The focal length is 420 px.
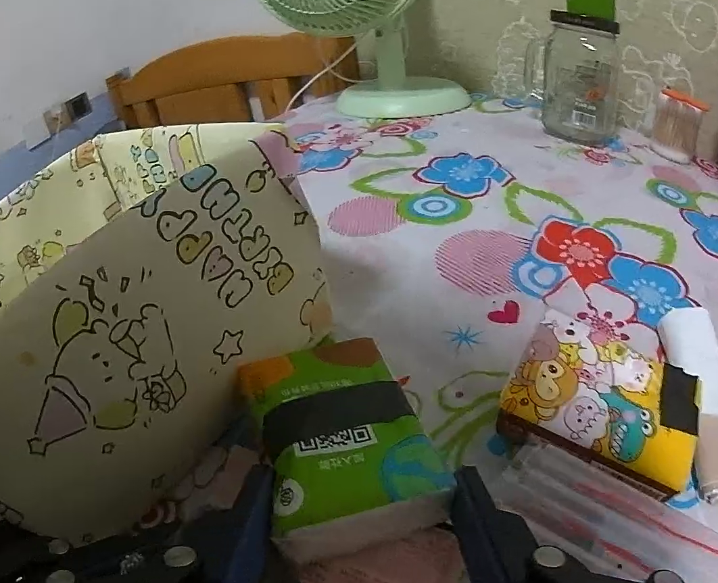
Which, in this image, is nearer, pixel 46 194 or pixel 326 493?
pixel 326 493

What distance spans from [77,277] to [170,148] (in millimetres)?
111

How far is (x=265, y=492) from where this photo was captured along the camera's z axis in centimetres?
9.6

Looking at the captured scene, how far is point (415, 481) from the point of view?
99 mm

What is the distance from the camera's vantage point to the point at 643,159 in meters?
0.343

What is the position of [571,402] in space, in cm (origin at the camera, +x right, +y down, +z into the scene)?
(7.0, 3.4, 12.0)

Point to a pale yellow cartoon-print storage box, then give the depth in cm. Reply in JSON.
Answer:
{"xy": [111, 342], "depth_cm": 10.0}

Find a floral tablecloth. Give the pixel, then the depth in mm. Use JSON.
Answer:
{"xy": [435, 261], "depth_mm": 226}

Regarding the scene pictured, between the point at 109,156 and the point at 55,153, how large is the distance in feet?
3.885

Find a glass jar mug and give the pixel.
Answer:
[581, 78]

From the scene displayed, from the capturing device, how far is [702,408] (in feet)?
0.386

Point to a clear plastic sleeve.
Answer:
(604, 511)

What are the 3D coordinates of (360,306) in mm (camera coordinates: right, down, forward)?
(0, 7, 204)

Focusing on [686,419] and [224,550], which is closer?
[224,550]

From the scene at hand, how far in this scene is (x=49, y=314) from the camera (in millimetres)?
83

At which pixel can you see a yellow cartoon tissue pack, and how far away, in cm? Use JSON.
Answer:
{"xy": [597, 409], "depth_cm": 11.6}

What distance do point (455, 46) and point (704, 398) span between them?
562 mm

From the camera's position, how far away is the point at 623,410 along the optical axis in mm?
114

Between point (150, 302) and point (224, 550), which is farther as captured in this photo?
point (150, 302)

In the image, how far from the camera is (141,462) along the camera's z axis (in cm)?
11.8

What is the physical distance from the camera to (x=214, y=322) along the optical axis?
0.423 ft

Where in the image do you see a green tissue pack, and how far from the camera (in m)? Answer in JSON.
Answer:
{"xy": [347, 443], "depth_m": 0.108}

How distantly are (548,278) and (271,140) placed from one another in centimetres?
15.4
